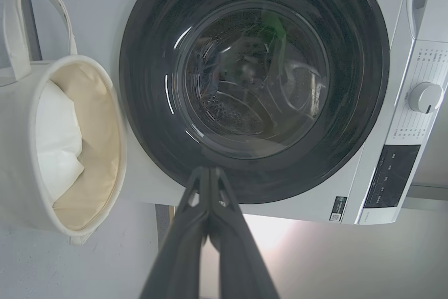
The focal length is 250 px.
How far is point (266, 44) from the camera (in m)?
0.479
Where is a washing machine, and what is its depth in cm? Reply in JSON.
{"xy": [279, 67], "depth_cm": 48.8}
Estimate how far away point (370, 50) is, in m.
0.407
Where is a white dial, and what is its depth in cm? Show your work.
Position in the image: (427, 94)
Opposite edges: (410, 93), (442, 101)
Span in the image = √((442 - 410)² + (101 - 93)²) = 33 px
True span ≈ 5.5 cm
Depth = focal length × true span / span in the image = 250 × 5.5 / 33 = 41.7 cm
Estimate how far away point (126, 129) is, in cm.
57.1
